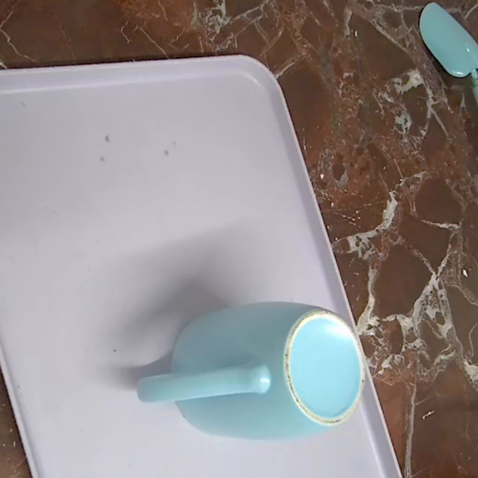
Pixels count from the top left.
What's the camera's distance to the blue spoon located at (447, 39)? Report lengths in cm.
Approximately 55.4 centimeters.

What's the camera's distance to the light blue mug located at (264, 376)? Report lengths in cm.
Approximately 25.9 centimeters.

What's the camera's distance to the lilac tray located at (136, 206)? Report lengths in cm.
Approximately 34.8 centimeters.

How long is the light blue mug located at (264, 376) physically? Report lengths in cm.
About 12.0 centimeters, I think.

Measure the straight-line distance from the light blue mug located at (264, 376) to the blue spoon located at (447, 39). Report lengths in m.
That's roughly 0.491 meters.

